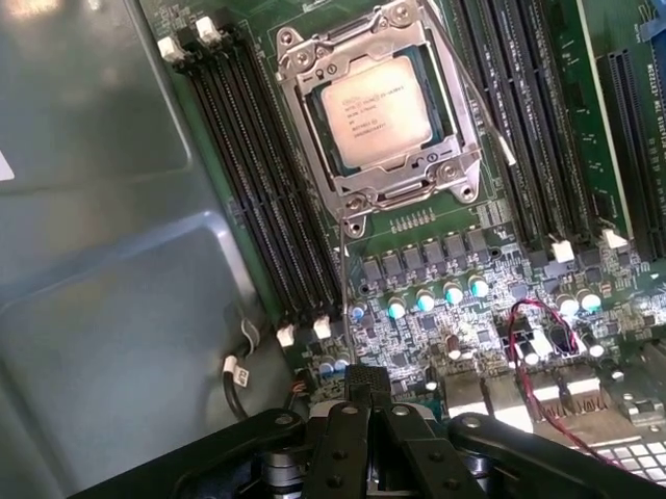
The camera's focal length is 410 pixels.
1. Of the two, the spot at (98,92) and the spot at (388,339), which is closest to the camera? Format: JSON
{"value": "spot at (98,92)"}
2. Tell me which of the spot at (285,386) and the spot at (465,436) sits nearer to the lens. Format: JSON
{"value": "spot at (465,436)"}
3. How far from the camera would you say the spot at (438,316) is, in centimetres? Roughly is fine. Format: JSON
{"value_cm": 21}
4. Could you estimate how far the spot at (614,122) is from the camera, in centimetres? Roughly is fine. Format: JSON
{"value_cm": 17}
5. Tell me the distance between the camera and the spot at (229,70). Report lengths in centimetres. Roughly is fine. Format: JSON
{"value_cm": 19}
